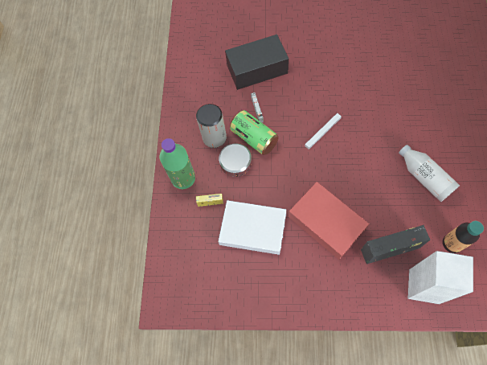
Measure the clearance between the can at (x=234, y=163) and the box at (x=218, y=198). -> 6.2 cm
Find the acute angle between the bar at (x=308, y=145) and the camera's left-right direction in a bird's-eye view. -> 45°
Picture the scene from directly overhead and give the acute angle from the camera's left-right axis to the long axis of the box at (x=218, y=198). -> 6°
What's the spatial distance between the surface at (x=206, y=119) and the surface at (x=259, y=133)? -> 14.1 cm
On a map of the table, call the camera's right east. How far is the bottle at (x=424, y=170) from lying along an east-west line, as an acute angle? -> 52°
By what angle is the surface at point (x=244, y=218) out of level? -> 0°
